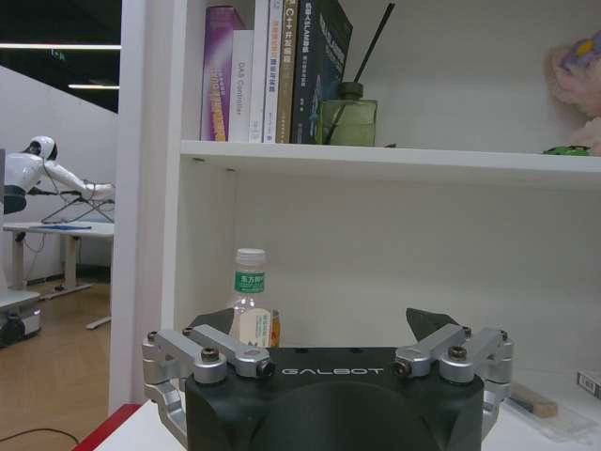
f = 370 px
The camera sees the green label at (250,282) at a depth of 49.9 centimetres.
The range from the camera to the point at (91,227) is 323.1 centimetres.
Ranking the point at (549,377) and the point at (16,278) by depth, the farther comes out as the point at (16,278).
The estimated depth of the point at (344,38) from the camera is 65.0 centimetres.
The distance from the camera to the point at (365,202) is 69.1 centimetres.
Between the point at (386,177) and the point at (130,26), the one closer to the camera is the point at (386,177).
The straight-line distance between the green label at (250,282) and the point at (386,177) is 29.0 centimetres.
